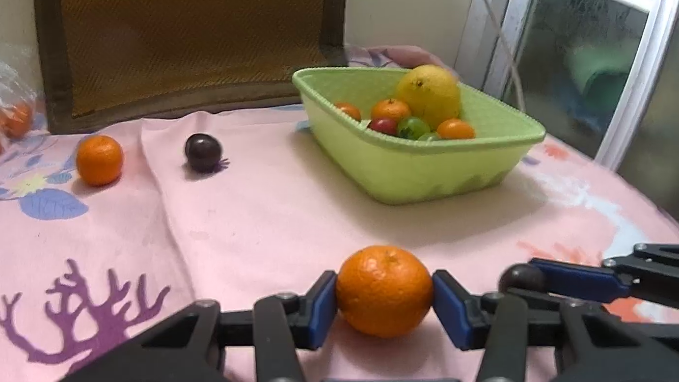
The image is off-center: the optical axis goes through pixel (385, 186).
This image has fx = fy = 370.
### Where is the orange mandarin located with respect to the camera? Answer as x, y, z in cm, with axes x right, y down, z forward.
(-0.2, 3.6, 13.0)

